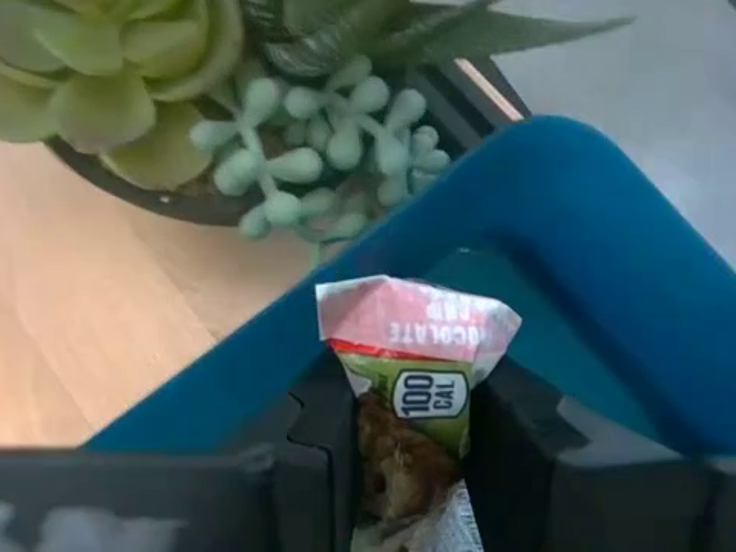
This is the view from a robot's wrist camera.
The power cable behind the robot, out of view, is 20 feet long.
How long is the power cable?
The power cable is 20 feet long.

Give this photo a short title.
Gripper holding a wrapped snack bar

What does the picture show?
A dark gripper holds a wrapped snack over a container, with succulent plants on a light wooden surface beside it.

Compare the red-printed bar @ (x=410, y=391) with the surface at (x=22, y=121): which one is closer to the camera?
Between the red-printed bar @ (x=410, y=391) and the surface at (x=22, y=121), the one more in the foreground is the red-printed bar @ (x=410, y=391).

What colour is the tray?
The tray is blue.

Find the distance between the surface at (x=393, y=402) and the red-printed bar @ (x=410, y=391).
Going straight from the surface at (x=393, y=402) to the red-printed bar @ (x=410, y=391) covers 0.3 centimetres.

